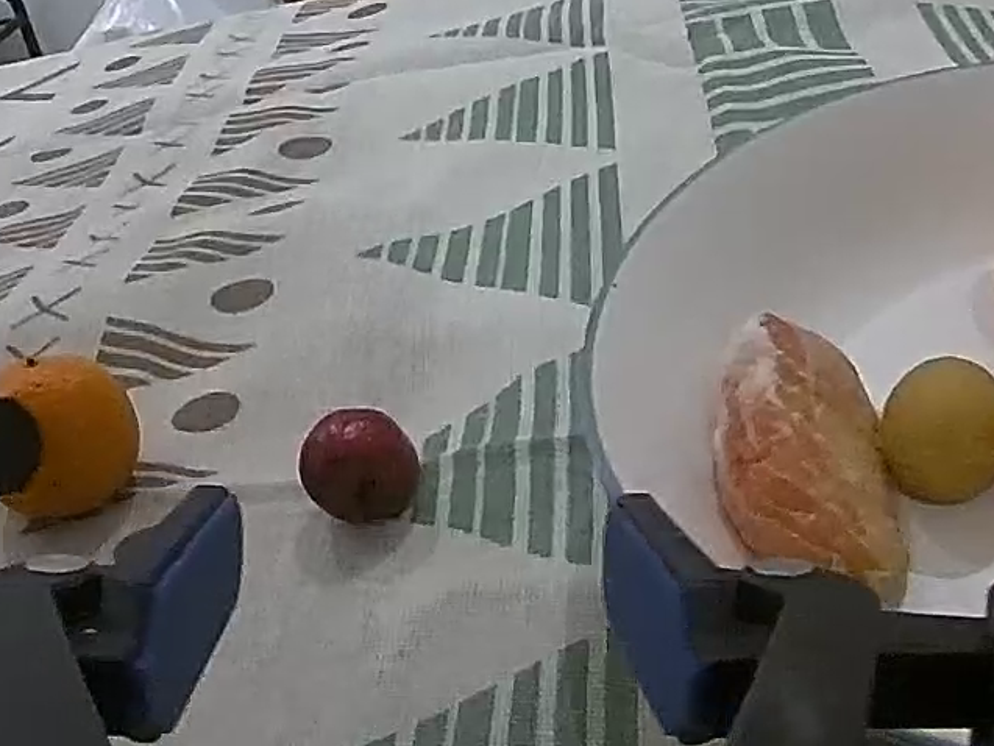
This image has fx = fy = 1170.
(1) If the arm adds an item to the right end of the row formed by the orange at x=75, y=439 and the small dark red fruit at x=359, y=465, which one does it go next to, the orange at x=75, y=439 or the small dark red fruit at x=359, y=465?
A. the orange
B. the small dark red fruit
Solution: B
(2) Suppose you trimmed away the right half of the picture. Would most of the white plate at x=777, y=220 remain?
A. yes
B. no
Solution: B
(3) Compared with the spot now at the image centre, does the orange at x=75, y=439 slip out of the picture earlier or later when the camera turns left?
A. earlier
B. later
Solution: B
